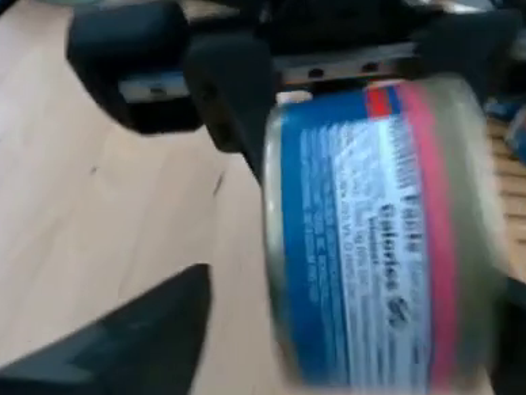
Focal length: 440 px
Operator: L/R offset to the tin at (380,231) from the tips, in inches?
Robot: right by 0.3 in
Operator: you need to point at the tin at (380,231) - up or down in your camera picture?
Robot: up
